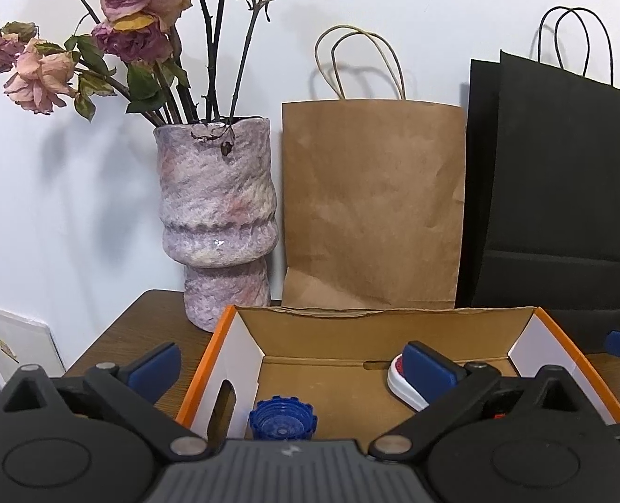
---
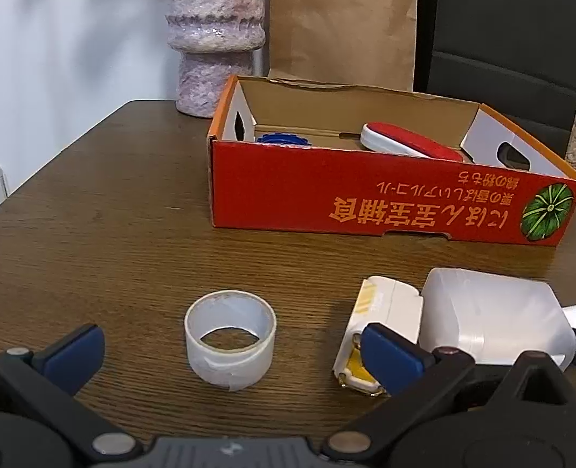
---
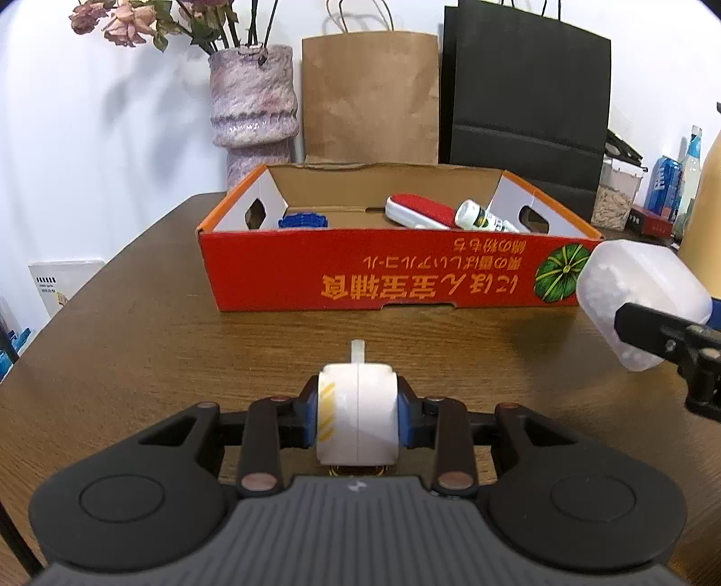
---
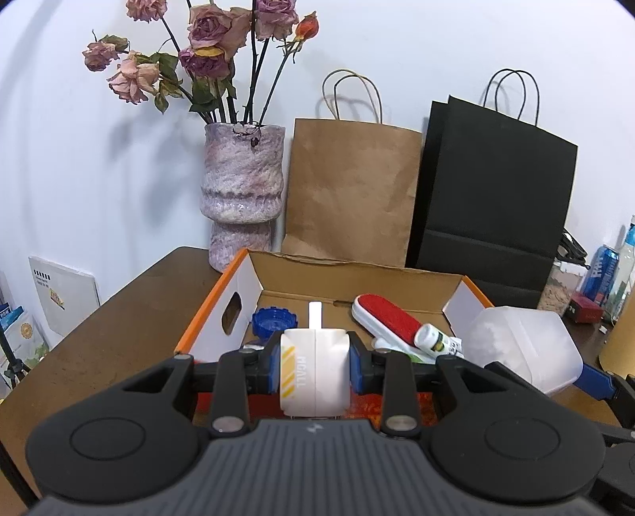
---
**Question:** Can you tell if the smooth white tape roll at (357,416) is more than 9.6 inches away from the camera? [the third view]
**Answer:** No

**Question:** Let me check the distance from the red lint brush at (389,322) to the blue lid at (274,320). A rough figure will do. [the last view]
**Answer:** That's roughly 5 inches.

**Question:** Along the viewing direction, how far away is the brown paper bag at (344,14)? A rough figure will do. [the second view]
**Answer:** Around 19 inches.

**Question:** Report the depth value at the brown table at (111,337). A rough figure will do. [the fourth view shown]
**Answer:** The brown table at (111,337) sits about 11 inches away.

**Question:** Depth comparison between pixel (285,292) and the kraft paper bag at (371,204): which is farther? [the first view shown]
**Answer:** I think pixel (285,292).

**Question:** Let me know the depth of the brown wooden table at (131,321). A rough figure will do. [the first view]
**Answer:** 16 inches or so.

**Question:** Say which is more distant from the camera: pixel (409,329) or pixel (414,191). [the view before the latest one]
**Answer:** Farther: pixel (414,191)

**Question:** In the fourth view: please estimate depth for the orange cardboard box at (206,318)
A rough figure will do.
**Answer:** That's 10 inches.

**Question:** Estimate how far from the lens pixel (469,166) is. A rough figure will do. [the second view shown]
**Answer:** Estimated at 11 inches.

